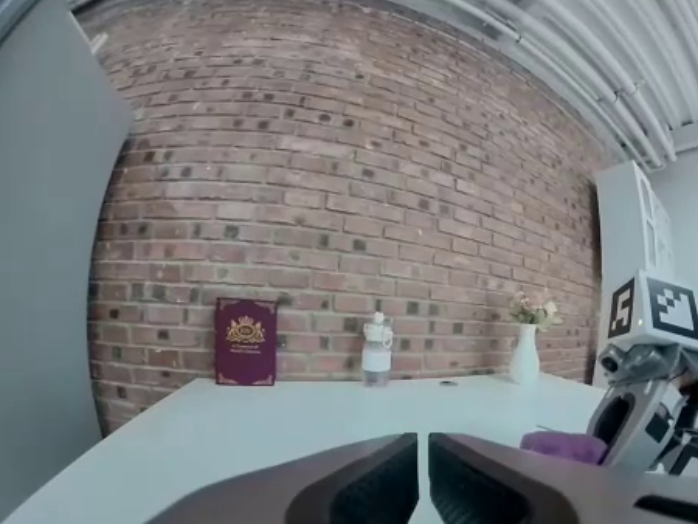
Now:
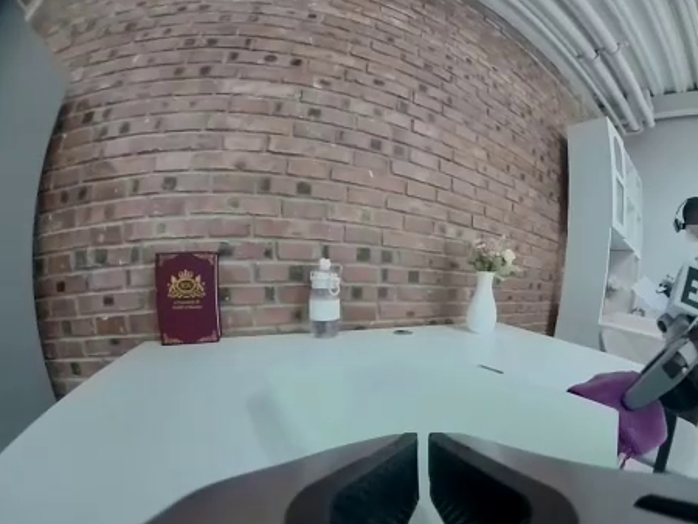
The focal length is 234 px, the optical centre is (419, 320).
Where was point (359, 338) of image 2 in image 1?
[406, 387]
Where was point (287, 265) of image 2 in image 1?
[342, 317]
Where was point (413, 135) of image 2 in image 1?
[456, 194]
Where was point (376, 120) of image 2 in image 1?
[423, 180]
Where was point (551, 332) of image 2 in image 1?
[589, 379]
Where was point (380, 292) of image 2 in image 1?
[427, 343]
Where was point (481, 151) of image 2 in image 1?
[518, 204]
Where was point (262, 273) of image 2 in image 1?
[319, 323]
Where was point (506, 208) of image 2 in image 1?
[543, 258]
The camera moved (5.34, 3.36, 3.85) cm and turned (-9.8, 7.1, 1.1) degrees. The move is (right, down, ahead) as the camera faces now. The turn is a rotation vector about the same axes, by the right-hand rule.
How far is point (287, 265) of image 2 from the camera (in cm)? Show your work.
In image 1: (342, 317)
Lens distortion: too large to triangulate
Depth ≈ 58.4 cm
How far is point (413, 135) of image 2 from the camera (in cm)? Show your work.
In image 1: (456, 194)
Lens distortion: too large to triangulate
Depth ≈ 68.0 cm
